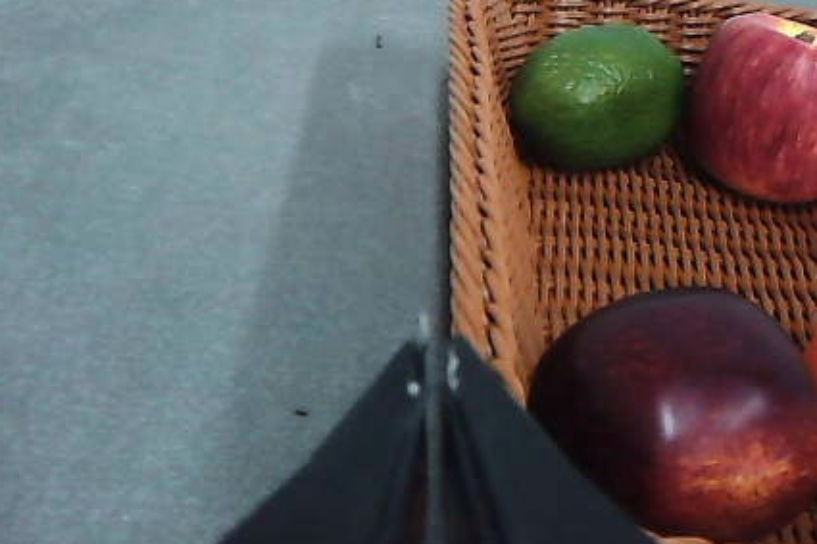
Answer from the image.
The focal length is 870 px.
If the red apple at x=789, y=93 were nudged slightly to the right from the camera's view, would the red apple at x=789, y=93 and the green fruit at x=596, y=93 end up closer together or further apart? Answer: further apart
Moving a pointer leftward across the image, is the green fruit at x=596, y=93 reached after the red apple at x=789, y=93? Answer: yes
